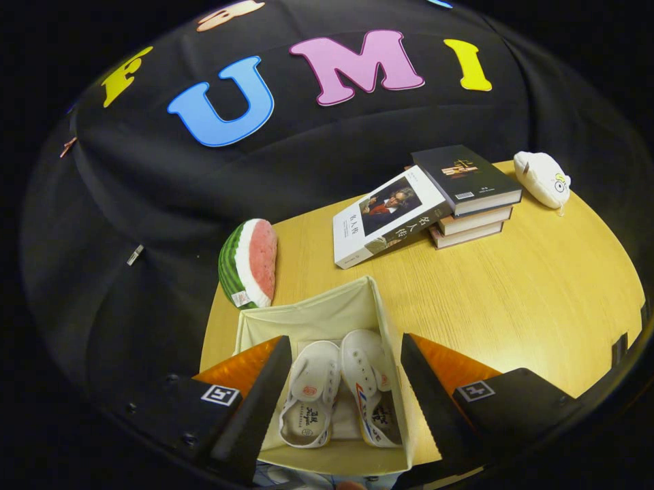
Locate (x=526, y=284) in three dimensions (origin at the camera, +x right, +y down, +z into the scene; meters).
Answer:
(0.371, 0.081, 0.287)

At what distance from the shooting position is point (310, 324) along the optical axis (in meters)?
0.301

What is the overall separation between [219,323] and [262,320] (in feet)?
1.174

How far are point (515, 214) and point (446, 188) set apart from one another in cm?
22.9

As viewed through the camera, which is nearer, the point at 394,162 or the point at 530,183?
the point at 530,183

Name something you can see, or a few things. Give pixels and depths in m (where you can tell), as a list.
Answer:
- cushion [250,263]: 0.481 m
- wooden table [519,292]: 0.285 m
- pouch [542,177]
- box [342,303]: 0.273 m

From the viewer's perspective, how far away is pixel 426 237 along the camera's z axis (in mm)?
467

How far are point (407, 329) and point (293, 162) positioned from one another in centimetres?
60.4

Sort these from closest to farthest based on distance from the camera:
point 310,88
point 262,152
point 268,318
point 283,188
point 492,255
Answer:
point 268,318 → point 492,255 → point 310,88 → point 262,152 → point 283,188

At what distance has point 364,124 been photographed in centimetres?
57.5

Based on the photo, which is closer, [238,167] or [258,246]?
[258,246]

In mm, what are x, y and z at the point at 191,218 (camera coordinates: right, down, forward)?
(-515, -117, 727)

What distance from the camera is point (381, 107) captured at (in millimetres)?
534

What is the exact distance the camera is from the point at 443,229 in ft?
1.314

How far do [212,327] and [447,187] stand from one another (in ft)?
2.380

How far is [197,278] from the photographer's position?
89.0cm

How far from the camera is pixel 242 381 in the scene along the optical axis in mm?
85

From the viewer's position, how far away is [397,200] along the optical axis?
0.451 m
